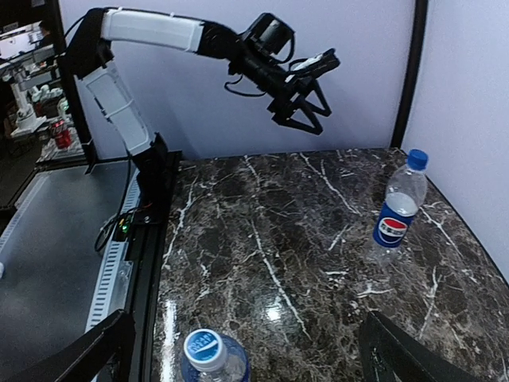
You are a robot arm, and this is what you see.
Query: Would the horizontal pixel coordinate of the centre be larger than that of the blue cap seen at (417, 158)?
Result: no
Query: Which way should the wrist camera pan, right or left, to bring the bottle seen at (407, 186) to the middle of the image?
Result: right
